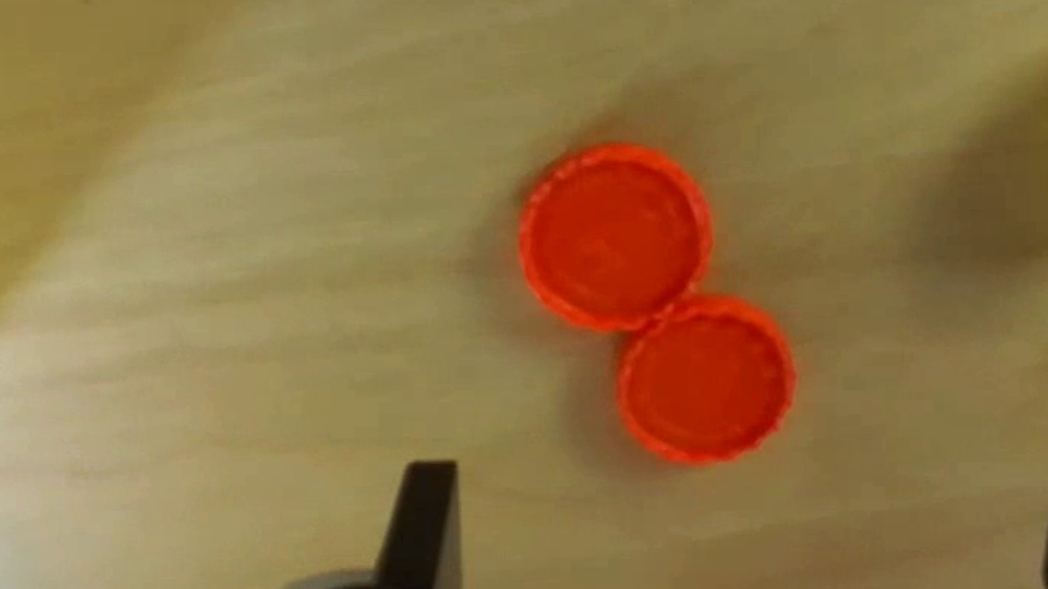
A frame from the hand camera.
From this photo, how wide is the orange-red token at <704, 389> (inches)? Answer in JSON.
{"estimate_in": 1.2}

